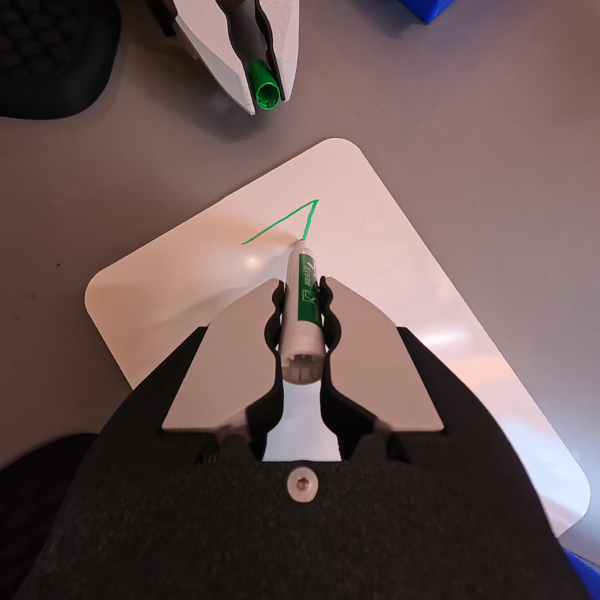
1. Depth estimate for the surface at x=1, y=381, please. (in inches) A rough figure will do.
7 in.
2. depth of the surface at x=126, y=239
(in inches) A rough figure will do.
8 in.
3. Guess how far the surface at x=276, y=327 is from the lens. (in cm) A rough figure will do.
10 cm.
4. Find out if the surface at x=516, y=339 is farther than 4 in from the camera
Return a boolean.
True
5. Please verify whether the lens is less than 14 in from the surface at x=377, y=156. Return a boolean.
True
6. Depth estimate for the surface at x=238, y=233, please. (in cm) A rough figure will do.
20 cm.
